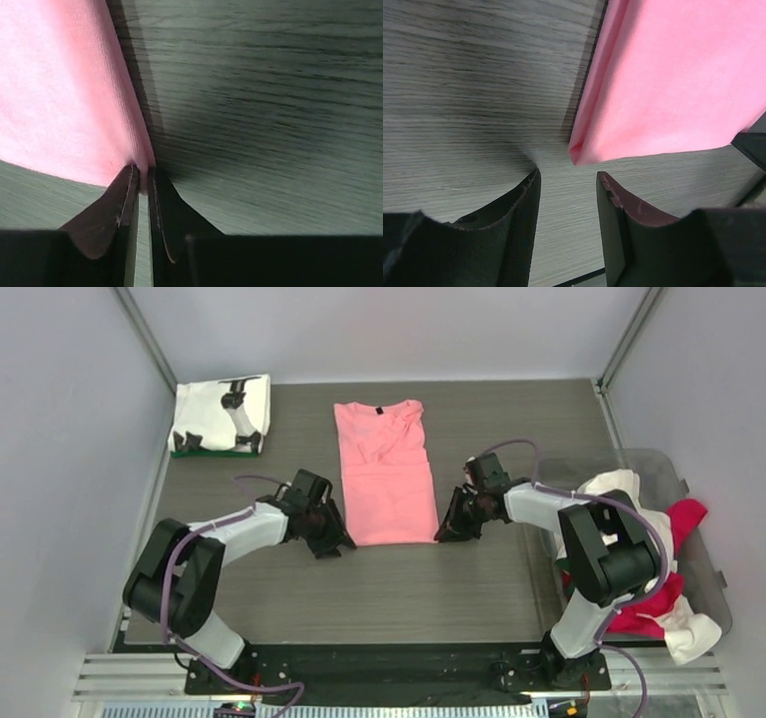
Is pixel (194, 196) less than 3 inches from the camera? No
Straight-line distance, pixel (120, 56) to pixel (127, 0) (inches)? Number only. 0.7
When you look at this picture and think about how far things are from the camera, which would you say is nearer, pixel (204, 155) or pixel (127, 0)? pixel (127, 0)
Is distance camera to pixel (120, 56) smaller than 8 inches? Yes
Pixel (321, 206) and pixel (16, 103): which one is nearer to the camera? pixel (321, 206)
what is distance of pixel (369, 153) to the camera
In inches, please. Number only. 4.0
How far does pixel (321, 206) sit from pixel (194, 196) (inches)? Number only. 1.8
